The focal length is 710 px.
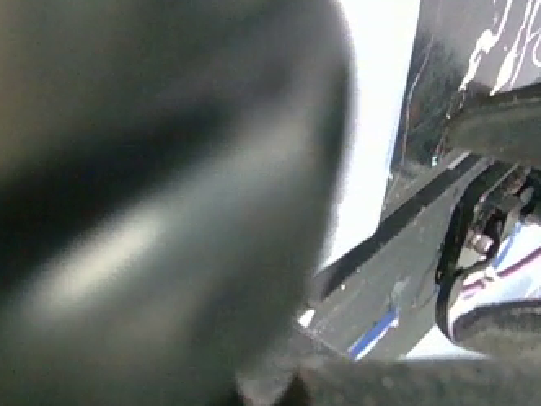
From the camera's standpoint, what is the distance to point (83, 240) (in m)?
0.105

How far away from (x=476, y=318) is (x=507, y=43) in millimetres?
167

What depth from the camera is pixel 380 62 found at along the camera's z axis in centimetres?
20.3

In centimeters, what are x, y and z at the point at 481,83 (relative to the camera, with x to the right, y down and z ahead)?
(8.4, -4.8, 29.2)

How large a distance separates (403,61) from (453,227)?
171 millimetres

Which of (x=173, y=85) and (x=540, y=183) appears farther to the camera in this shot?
(x=540, y=183)

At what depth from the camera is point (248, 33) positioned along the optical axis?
0.140 m

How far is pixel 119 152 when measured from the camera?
0.366ft

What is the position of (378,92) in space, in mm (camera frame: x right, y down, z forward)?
(32, -33, 212)

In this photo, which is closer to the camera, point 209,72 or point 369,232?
point 209,72

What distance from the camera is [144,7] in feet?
0.372

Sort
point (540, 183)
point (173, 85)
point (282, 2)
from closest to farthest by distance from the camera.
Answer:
point (173, 85) < point (282, 2) < point (540, 183)

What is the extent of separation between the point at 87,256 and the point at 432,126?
0.191m

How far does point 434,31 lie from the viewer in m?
0.226

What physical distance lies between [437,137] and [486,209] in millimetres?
117

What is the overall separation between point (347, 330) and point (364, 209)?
0.286 feet

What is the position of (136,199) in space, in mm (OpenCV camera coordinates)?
(-22, -1, 114)

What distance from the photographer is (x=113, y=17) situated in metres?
0.109

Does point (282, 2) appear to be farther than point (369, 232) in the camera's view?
No

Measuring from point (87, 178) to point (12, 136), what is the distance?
1.4 cm

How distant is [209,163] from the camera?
0.128 meters

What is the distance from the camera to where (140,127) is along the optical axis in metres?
0.116

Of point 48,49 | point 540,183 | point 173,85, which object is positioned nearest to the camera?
point 48,49
